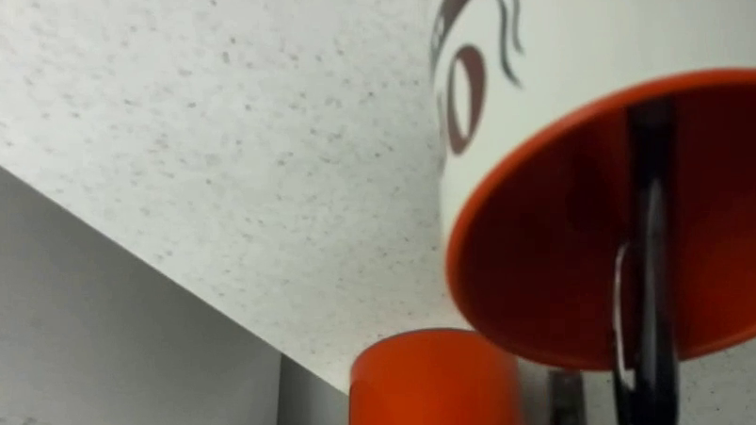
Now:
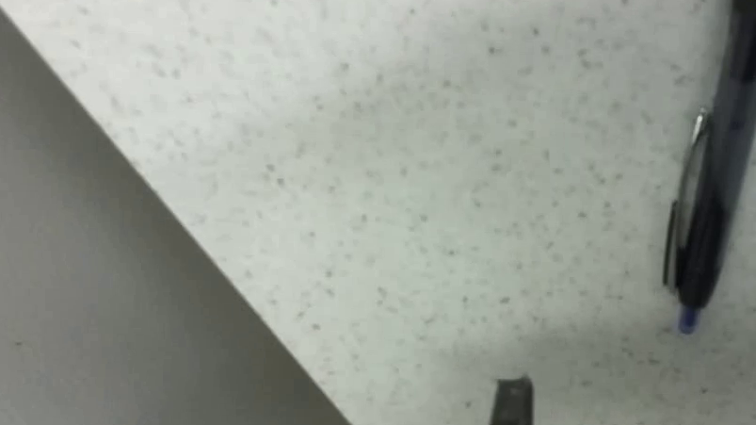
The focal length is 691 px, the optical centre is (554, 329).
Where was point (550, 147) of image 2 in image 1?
out of view
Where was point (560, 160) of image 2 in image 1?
out of view
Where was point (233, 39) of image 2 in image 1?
out of view
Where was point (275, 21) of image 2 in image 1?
out of view
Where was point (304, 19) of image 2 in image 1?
out of view
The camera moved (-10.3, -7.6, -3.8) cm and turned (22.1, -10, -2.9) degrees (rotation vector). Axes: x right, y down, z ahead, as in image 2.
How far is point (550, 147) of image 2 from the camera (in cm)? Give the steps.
Match in image 1: out of view, so can't triangulate
Estimated depth ≈ 16.6 cm
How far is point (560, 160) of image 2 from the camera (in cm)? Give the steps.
Match in image 1: out of view, so can't triangulate
Estimated depth ≈ 16.8 cm
